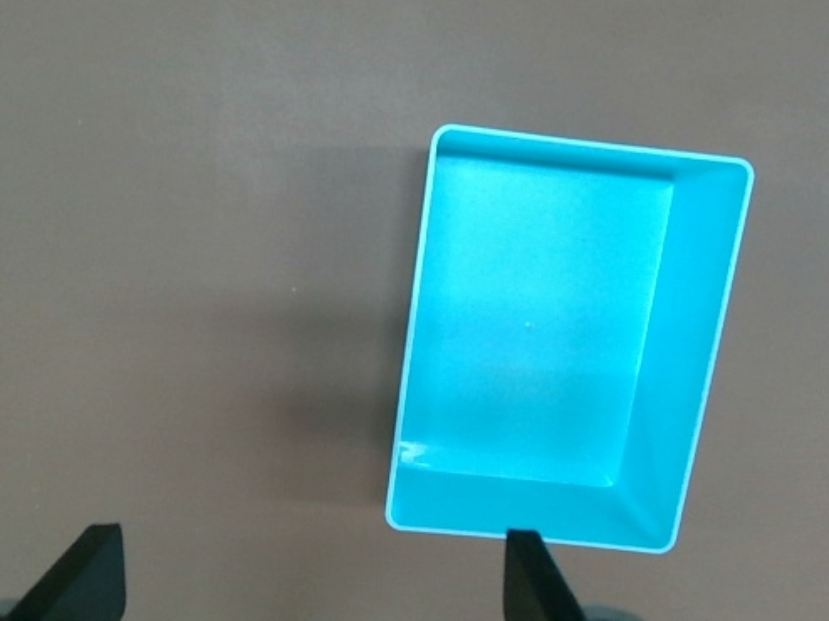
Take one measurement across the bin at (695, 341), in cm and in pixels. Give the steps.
Actual size: about 25.0 cm
Edges: (409, 324), (714, 362)
Size in pixels = sqrt((714 - 409)^2 + (362 - 324)^2) = 307 px
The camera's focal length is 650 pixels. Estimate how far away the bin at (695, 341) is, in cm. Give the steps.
Distance = focal length * actual size / size in pixels = 650 * 25.0 / 307 = 52.9 cm
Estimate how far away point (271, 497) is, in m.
0.627
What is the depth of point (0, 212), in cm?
57.5
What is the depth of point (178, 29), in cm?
54.8
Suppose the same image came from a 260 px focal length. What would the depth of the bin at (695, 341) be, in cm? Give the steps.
Distance = focal length * actual size / size in pixels = 260 * 25.0 / 307 = 21.2 cm
